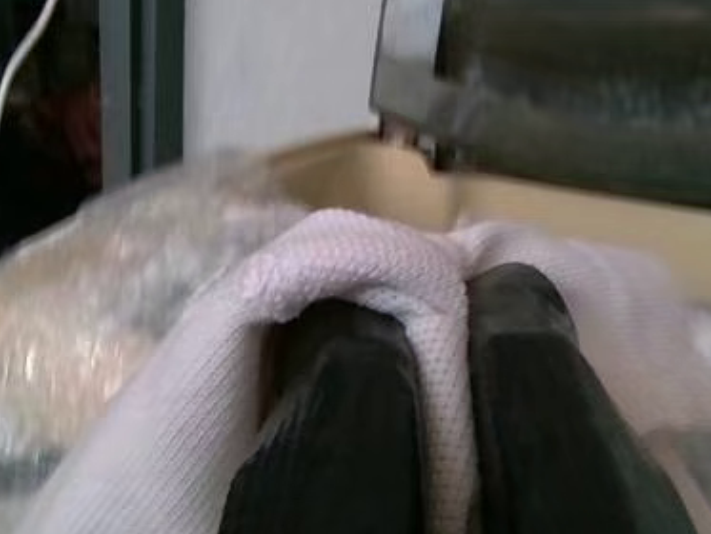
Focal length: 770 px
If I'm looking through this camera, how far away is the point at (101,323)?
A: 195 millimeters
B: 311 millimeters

B

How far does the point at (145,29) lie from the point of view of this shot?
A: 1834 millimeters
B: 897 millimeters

B

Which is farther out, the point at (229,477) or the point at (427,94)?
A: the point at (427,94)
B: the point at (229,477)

A

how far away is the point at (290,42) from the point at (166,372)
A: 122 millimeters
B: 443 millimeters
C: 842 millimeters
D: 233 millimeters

C

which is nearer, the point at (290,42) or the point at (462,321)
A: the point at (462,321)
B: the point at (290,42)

A

